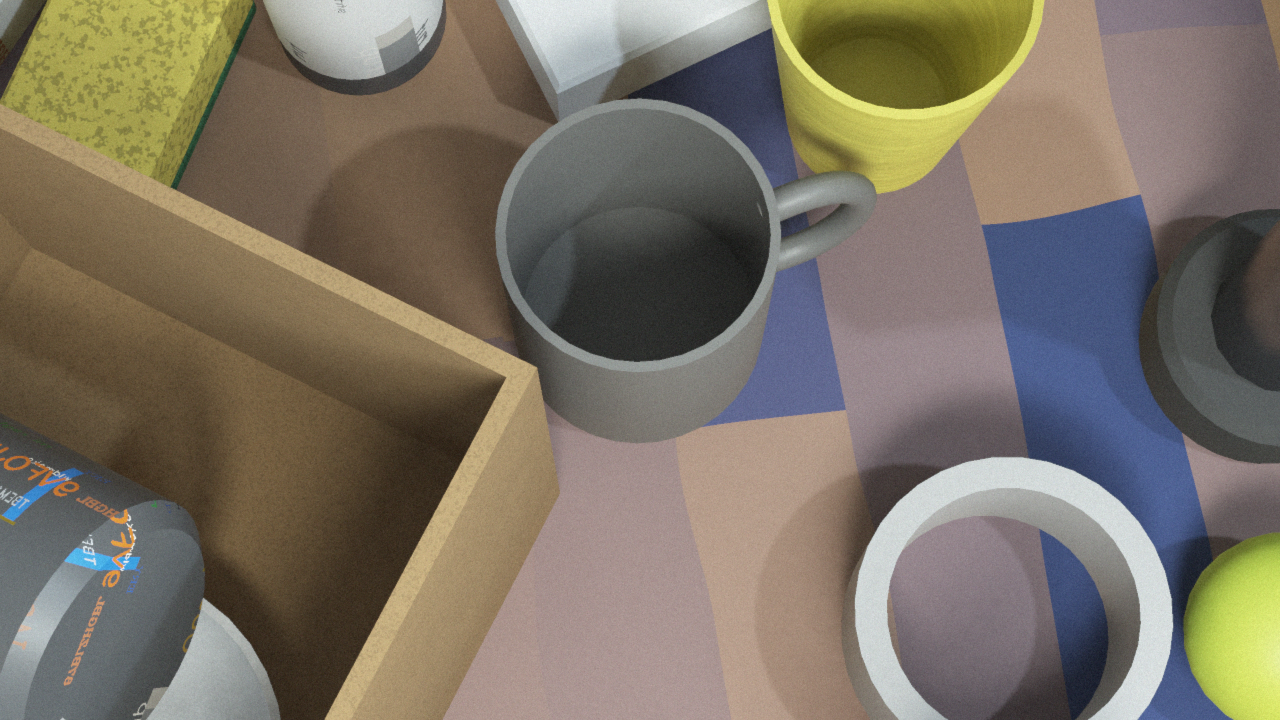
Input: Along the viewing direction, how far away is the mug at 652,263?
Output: 0.749 meters.
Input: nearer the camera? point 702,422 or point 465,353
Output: Point 465,353.
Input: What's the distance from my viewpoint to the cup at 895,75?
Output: 0.765 meters.
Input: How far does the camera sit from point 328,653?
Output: 0.719 meters.
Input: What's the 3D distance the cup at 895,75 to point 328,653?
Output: 0.269 meters.
